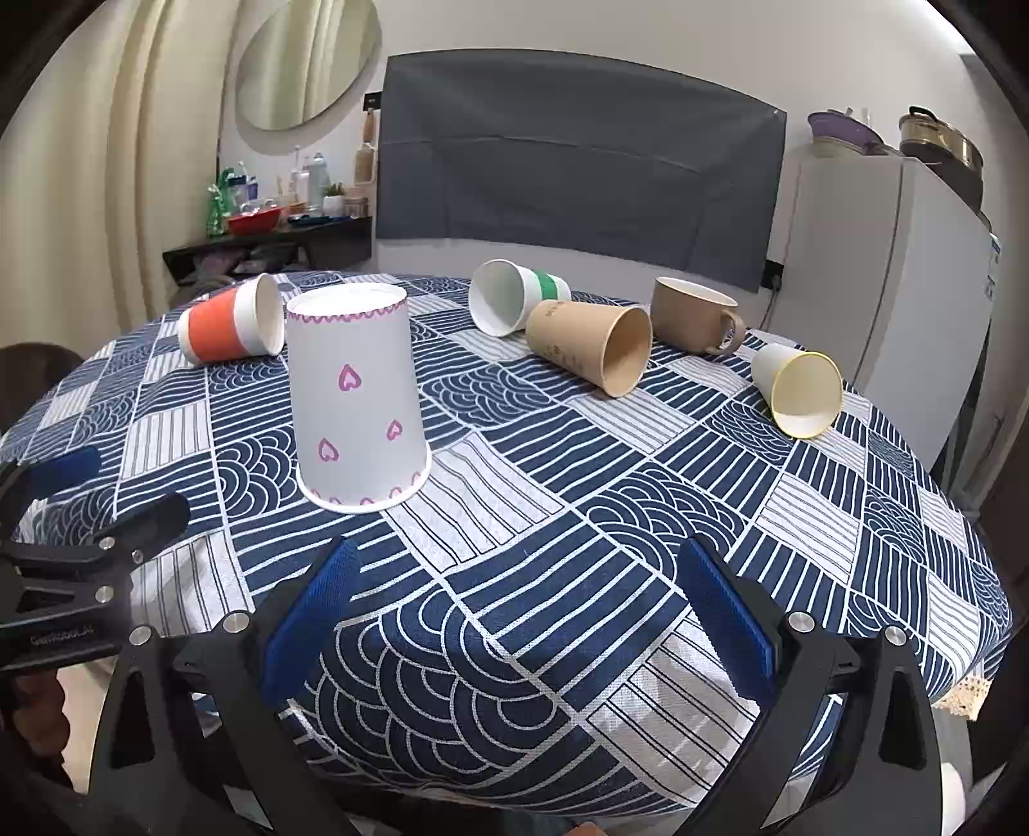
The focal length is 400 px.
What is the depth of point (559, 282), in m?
0.39
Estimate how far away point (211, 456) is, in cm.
18.6
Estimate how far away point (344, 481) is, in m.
0.16
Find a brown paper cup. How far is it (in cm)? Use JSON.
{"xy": [602, 343], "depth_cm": 25.9}
